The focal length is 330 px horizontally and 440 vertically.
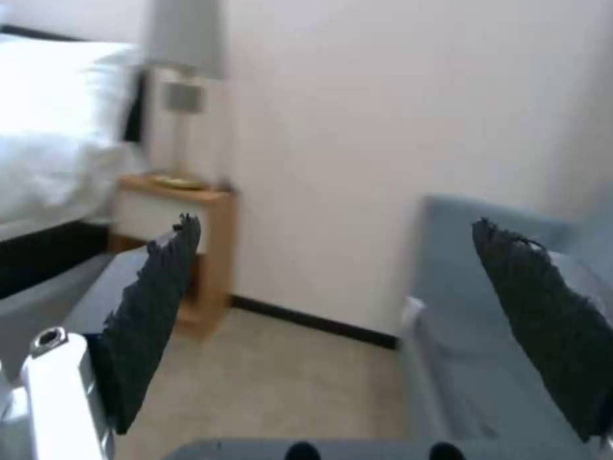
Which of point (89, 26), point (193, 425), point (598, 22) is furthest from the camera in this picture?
point (89, 26)

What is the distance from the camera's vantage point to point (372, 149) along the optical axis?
1.411m

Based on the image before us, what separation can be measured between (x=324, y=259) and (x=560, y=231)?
91.7 cm

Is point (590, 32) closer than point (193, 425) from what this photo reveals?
No

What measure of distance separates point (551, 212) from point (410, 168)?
22.21 inches

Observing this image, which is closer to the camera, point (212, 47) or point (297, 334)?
point (212, 47)

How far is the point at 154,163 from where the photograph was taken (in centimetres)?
156.5

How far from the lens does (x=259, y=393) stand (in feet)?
3.594

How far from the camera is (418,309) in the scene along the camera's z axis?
3.468 ft

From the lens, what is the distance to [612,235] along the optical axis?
36.92 inches

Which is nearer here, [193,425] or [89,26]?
[193,425]

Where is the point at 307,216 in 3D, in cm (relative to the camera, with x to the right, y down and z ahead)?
(0.7, -4.9, 149.3)

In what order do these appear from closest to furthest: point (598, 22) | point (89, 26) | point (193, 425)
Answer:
point (193, 425) < point (598, 22) < point (89, 26)

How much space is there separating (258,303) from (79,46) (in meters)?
1.155

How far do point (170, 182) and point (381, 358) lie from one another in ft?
3.427

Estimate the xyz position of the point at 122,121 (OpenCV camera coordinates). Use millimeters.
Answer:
(-806, -356, 1406)

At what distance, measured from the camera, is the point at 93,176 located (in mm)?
1062

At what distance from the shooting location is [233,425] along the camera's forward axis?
3.147 ft

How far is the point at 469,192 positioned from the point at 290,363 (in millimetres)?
919

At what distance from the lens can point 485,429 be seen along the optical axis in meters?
0.575

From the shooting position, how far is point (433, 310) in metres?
1.055

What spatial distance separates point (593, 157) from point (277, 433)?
1427 millimetres

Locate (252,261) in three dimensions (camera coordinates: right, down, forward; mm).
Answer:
(-258, 114, 1555)
